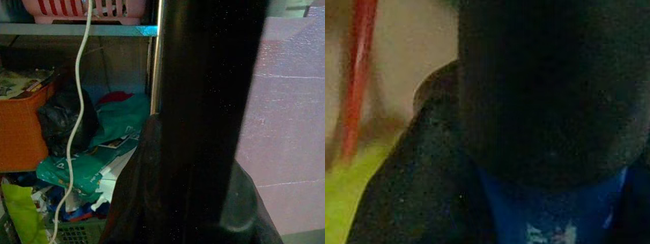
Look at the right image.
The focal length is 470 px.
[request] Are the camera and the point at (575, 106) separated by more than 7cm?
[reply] no
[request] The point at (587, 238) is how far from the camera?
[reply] ~6.6cm
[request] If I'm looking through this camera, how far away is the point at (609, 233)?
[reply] ~6.9cm
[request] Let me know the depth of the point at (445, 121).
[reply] ~6.7cm
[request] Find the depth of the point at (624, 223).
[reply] ~6.7cm
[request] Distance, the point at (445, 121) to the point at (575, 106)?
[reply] ~2.2cm
